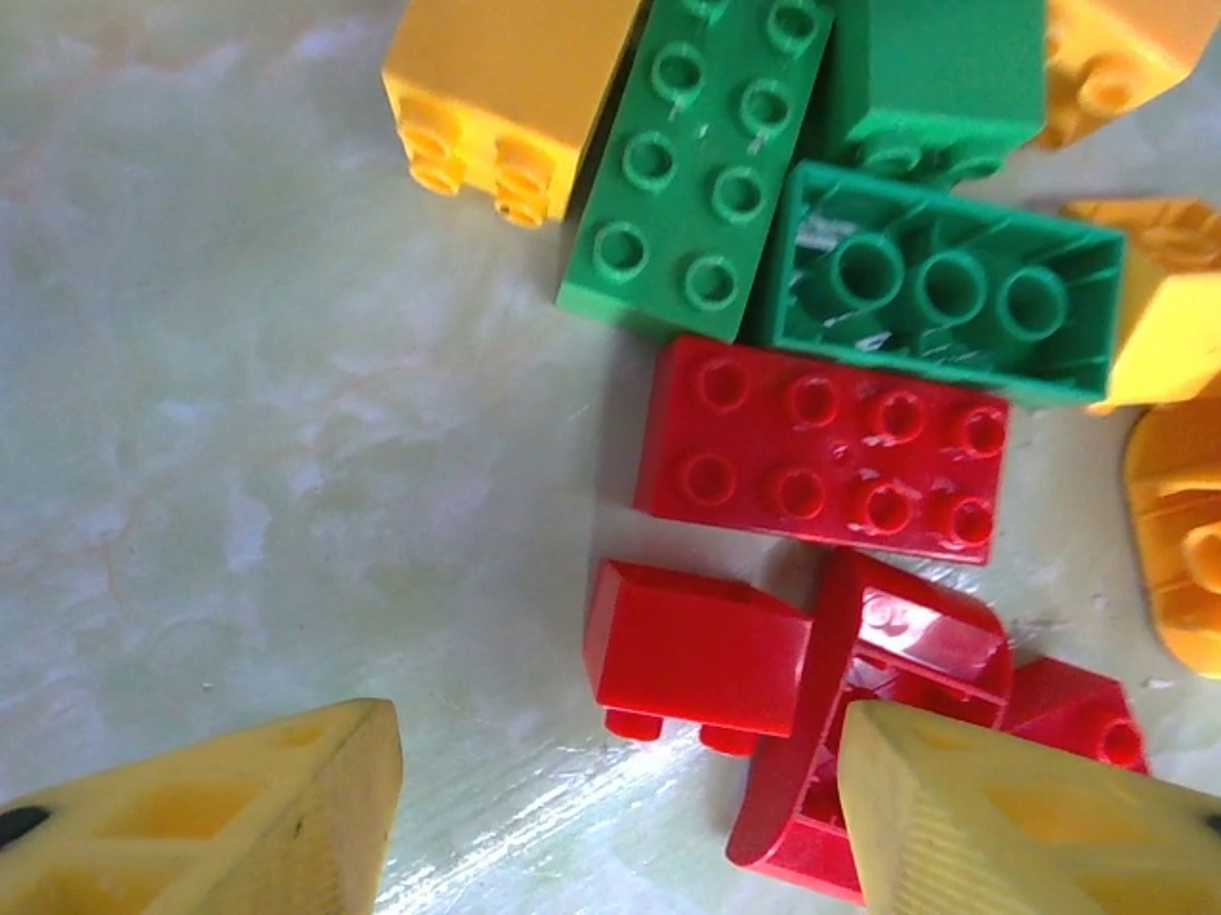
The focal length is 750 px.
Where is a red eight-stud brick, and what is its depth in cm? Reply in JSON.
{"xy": [819, 448], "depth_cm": 12.9}
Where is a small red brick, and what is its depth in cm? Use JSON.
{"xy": [699, 649], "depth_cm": 12.2}
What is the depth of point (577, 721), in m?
0.144
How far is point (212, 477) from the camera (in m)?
0.135
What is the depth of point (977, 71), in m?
0.123
